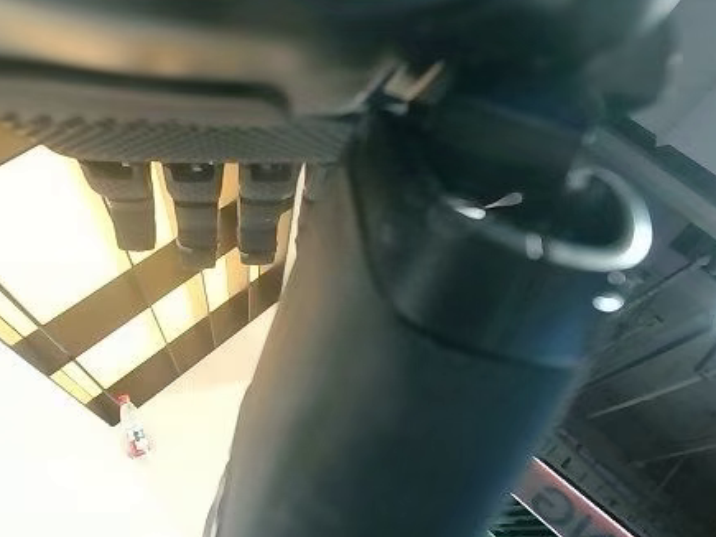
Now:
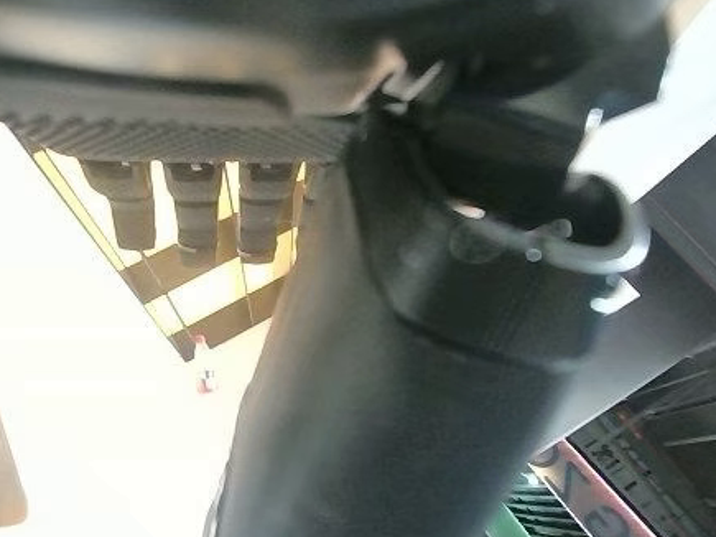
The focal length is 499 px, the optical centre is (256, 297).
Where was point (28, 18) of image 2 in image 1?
on the gripper
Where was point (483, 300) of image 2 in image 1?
on the gripper
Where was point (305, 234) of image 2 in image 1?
on the gripper
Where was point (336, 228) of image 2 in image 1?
on the gripper
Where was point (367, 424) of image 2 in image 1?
on the gripper
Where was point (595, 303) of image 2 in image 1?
on the gripper
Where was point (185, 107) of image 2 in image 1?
on the gripper
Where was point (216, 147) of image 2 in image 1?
on the gripper
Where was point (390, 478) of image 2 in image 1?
on the gripper
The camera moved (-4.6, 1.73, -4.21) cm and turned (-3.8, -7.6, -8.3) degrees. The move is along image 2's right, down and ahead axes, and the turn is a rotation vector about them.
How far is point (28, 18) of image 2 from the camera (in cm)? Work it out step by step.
In image 1: it moves with the camera, so can't triangulate
Depth ≈ 4.6 cm
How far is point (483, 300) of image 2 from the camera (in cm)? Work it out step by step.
In image 1: it moves with the camera, so can't triangulate
Depth ≈ 5.1 cm
